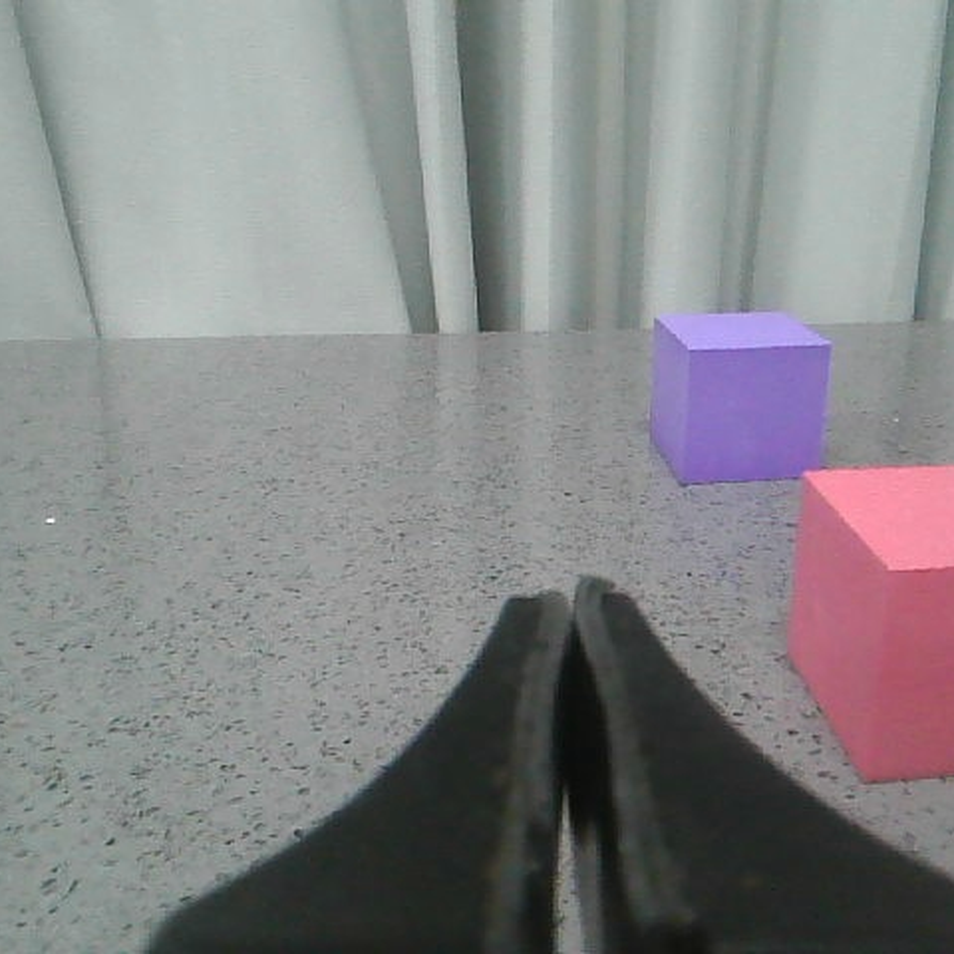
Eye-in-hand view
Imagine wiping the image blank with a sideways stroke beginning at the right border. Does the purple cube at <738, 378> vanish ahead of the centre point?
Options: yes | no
yes
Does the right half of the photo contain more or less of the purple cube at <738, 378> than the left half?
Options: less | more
more
